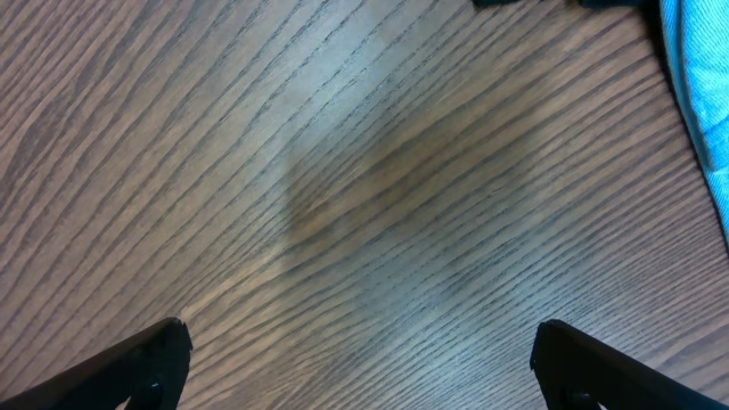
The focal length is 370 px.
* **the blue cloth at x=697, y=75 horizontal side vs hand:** right
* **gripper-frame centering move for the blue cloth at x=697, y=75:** right 127 mm, then up 57 mm
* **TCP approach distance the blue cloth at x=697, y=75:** 76 mm
